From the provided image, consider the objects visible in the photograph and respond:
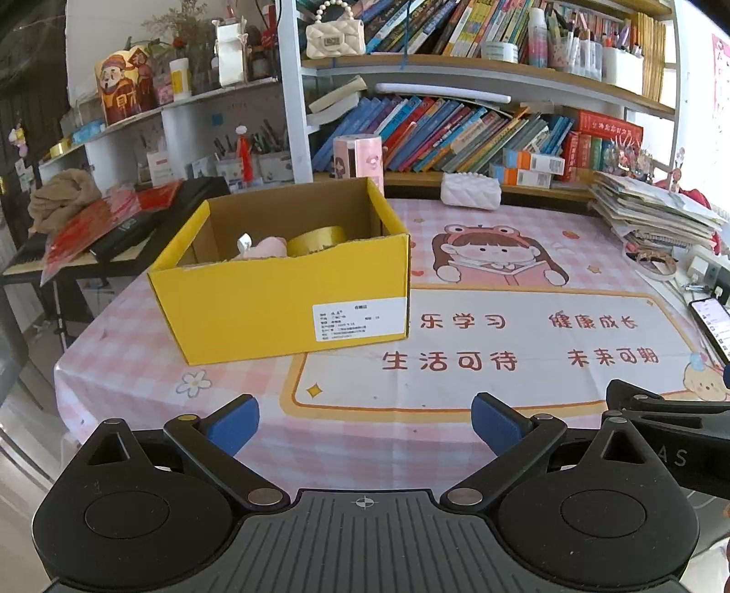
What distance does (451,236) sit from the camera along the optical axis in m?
0.554

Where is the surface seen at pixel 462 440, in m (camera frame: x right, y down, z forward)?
(0.076, 0.100, 0.250)

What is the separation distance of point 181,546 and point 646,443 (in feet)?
0.364

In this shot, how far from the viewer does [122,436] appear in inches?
2.84

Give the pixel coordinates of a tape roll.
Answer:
[317,238]

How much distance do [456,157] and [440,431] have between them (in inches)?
27.04

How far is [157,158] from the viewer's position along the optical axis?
80.7 centimetres

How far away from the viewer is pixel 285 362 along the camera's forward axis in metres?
0.330

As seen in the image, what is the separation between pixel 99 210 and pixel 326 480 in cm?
96.3

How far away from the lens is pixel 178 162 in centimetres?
80.9

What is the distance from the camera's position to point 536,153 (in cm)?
65.4

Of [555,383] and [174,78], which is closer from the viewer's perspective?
[555,383]

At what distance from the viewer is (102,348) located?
13.94 inches

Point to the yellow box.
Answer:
(283, 292)

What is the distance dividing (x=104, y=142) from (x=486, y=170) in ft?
4.054

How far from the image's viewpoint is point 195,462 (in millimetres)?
70

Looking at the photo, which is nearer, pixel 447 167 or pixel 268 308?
pixel 268 308

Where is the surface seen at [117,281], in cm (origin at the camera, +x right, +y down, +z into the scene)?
(-95.0, -12.8, 103.5)

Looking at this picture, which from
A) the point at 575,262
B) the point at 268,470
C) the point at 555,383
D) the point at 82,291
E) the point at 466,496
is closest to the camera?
the point at 466,496
